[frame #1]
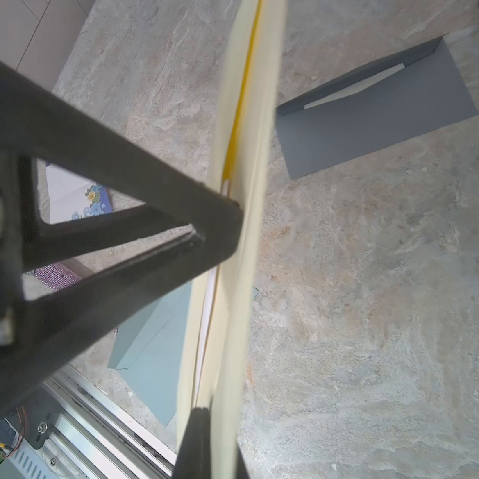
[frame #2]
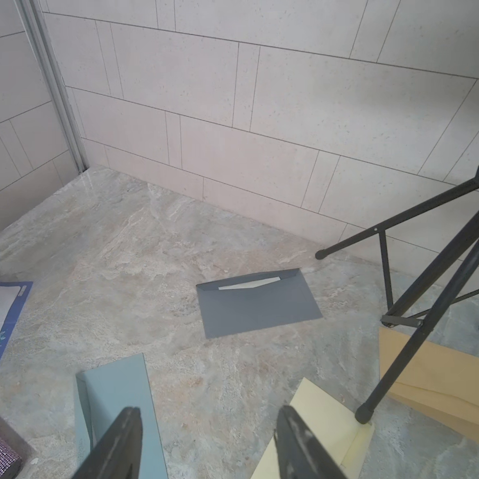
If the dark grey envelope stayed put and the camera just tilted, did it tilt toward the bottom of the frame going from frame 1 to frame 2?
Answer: no
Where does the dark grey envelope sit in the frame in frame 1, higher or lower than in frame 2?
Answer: higher
